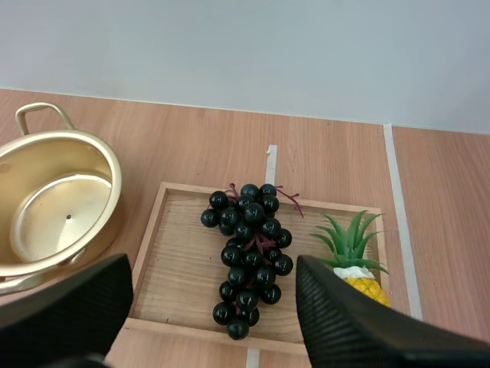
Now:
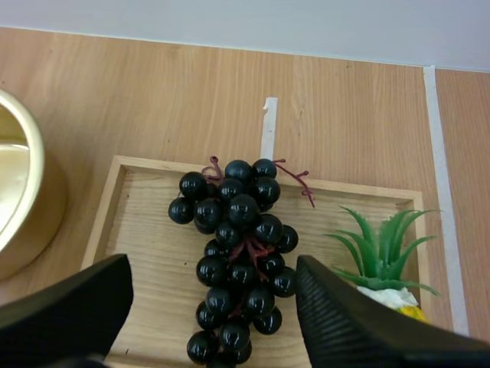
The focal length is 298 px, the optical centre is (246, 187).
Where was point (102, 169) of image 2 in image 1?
[149, 193]
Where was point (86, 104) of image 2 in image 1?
[139, 148]
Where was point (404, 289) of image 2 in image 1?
[365, 267]
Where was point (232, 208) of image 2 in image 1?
[246, 211]
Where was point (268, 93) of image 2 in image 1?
[270, 142]
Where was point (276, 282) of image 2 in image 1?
[276, 264]
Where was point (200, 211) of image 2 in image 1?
[224, 216]
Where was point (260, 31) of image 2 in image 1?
[264, 100]
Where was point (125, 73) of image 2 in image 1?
[167, 127]
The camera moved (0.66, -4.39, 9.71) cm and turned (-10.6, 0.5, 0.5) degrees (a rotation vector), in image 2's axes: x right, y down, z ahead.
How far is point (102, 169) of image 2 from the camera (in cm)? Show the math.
Same point in image 1: (149, 193)
Lens distortion: small
With the camera's turn undone = (149, 193) rotated by (10.6, -0.5, -0.5) degrees = (145, 138)
Parallax in x = 145 − 102 = 43 px
Pixels from centre = 145 − 246 = -101 px
Depth = (focal length × move right − pixels from centre × move ahead) / parallax = (298 × 0.66 − (-101) × 9.71) / 43 = (196.68 − (-980.71)) / 43 = 1177.39 / 43 = 27.4 cm
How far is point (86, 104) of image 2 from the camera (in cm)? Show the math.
Same point in image 1: (139, 148)
Lens distortion: small
With the camera's turn undone = (139, 148) rotated by (10.6, -0.5, -0.5) degrees = (131, 91)
Parallax in x = 131 − 86 = 45 px
Pixels from centre = 131 − 246 = -115 px
Depth = (focal length × move right − pixels from centre × move ahead) / parallax = (298 × 0.66 − (-115) × 9.71) / 45 = (196.68 − (-1116.65)) / 45 = 1313.33 / 45 = 29.2 cm
